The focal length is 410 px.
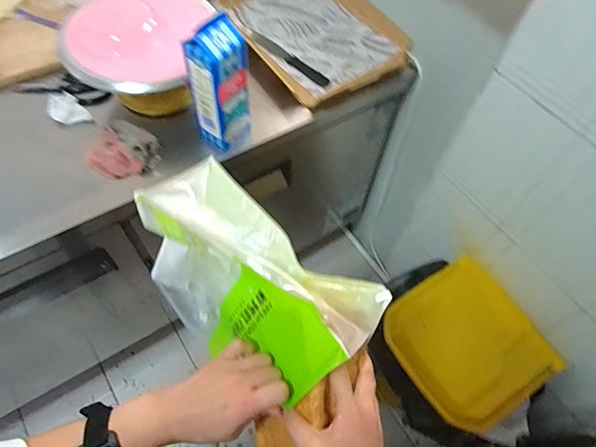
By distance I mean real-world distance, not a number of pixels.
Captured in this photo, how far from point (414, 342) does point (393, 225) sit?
1.596 feet

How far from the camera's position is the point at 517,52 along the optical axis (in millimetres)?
741

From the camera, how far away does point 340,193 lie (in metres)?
1.288

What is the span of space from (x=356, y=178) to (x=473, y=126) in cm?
42.0

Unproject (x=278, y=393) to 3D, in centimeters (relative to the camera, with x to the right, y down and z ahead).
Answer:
(-1.9, 16.6, 38.7)

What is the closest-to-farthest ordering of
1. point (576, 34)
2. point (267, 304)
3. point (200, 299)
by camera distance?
point (267, 304) → point (200, 299) → point (576, 34)

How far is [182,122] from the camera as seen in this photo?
84.8 centimetres

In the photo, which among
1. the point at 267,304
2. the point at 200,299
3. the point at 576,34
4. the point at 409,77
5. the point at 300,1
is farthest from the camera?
the point at 300,1

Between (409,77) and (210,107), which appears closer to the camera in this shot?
(210,107)

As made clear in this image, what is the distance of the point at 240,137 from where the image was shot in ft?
2.613

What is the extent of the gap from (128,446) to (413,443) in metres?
1.120

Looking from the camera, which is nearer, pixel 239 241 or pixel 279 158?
pixel 239 241

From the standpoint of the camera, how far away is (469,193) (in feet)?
3.274

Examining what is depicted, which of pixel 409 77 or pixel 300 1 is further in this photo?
pixel 300 1

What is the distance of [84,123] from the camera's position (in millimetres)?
817

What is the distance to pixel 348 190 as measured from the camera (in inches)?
50.24

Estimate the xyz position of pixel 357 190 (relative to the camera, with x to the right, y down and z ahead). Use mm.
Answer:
(189, -101, 1284)

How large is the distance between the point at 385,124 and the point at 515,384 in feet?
2.309

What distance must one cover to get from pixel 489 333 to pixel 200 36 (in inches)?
33.81

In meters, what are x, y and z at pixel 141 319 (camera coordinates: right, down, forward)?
(-0.448, 0.277, 1.162)

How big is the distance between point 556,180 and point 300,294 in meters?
0.651

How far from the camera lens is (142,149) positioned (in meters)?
0.736

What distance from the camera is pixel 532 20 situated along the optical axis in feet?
2.273
